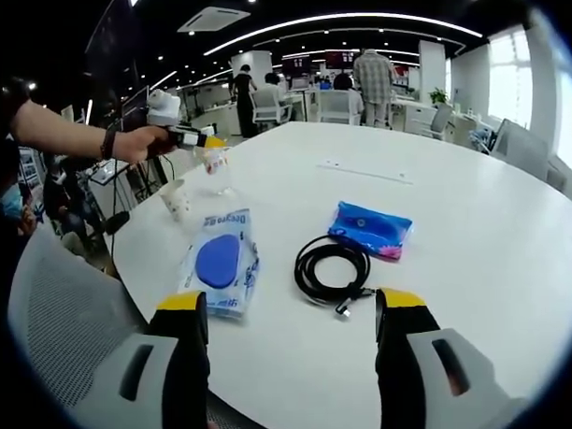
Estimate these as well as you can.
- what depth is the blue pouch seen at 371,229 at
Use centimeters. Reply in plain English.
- From where the picture was taken, the blue pouch seen at 371,229 is about 30.0 cm away.
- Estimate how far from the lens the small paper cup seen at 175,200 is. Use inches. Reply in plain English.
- Looking through the camera, the small paper cup seen at 175,200 is about 15.2 in away.
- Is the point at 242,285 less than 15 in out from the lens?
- Yes
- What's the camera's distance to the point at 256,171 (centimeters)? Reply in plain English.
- The estimated depth of the point at 256,171 from the camera is 57.6 cm.
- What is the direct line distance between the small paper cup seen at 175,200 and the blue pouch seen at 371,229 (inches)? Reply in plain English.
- As the crow flies, the small paper cup seen at 175,200 to the blue pouch seen at 371,229 is 15.6 in.
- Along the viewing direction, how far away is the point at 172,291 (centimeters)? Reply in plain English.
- Measured from the camera, the point at 172,291 is 26.1 cm away.
